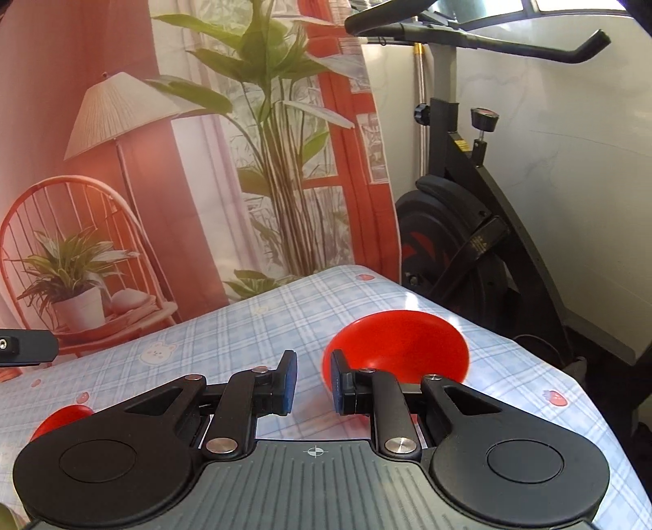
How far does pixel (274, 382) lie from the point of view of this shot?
Approximately 98 mm.

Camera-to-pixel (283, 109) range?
Approximately 494 mm.

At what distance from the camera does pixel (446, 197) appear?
Approximately 591 mm.

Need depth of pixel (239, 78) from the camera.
Approximately 450 mm.

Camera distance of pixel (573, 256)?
Approximately 550 mm.

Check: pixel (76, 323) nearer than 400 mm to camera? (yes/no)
No.

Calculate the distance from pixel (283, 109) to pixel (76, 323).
Approximately 628 mm.

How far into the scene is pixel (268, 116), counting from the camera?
Approximately 495 mm.

